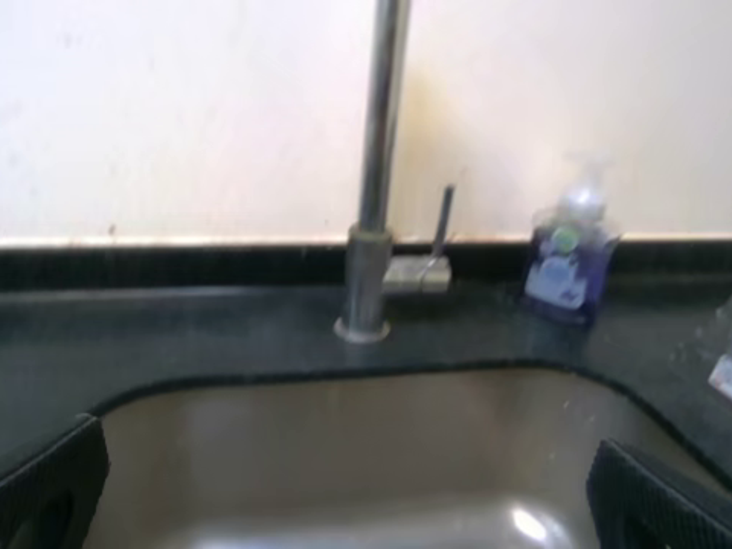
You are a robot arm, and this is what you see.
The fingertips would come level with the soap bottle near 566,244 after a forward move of 34.4 cm.
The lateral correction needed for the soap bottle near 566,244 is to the right.
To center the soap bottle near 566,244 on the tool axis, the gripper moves 19.1 cm to the right and 10.9 cm down.
